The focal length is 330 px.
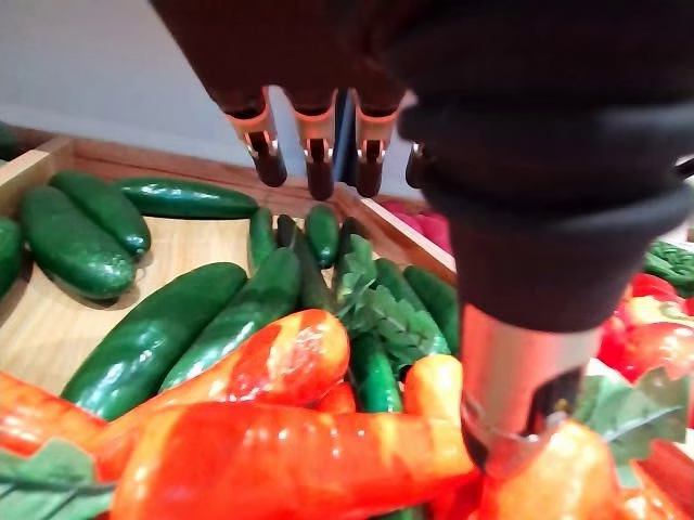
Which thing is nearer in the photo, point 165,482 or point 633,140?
point 633,140

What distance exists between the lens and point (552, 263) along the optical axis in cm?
5.7

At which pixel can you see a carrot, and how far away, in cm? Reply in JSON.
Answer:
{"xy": [270, 455], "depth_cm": 10.6}

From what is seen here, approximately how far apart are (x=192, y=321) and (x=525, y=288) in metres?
0.196

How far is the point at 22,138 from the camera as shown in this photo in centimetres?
38.9

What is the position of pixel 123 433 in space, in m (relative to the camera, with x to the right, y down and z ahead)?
(-0.082, 0.058, 0.116)

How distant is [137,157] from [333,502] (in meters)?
0.525

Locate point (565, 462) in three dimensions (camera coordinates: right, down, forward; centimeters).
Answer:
(7.2, 6.7, 11.5)

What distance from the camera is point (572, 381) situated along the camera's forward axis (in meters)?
0.073

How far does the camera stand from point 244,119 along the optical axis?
0.406 feet

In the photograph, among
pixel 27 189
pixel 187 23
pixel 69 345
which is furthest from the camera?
pixel 27 189

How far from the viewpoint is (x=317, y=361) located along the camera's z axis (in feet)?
0.499

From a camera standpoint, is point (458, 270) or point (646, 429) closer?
point (458, 270)

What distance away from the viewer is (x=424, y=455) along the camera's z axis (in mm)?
125

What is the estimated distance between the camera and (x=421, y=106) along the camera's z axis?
6.1 cm

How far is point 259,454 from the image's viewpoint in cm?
10.5

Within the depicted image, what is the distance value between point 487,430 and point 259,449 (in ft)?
0.228

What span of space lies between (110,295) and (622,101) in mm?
298
